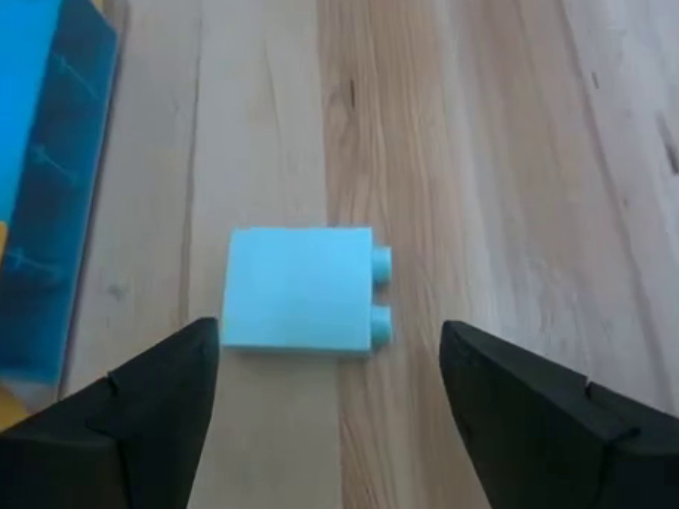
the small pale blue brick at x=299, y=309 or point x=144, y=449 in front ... point x=144, y=449
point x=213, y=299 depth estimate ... 5.6 in
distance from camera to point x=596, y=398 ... 2.9 in
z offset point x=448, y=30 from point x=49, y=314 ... 1.2 in
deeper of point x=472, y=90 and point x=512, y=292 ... point x=472, y=90
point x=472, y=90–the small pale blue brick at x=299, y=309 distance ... 3.5 in
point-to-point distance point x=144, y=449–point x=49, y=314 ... 3.7 in
